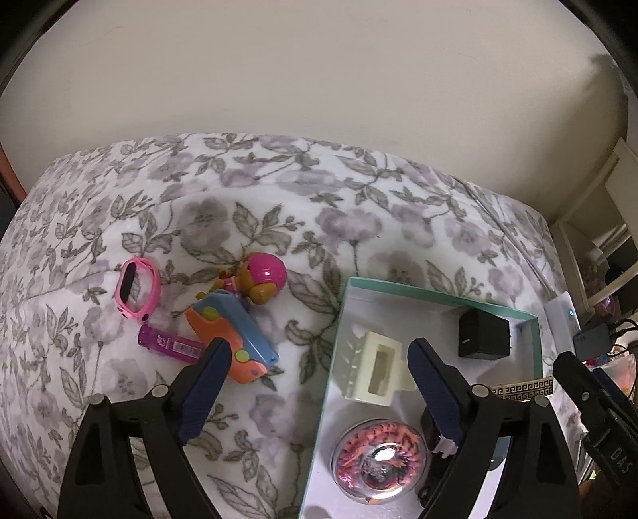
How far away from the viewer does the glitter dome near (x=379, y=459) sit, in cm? Roughly 13.3 centimeters from the viewpoint.
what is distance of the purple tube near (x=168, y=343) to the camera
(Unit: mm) That's 174 millimeters.
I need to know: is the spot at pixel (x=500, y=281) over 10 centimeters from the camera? Yes.
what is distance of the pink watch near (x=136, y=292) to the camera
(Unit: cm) I'd say 20.0 centimeters.
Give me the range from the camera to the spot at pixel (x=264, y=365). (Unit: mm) About 168 millimeters from the camera.
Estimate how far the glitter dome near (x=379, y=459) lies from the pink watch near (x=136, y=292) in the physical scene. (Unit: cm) About 26.4 centimeters.
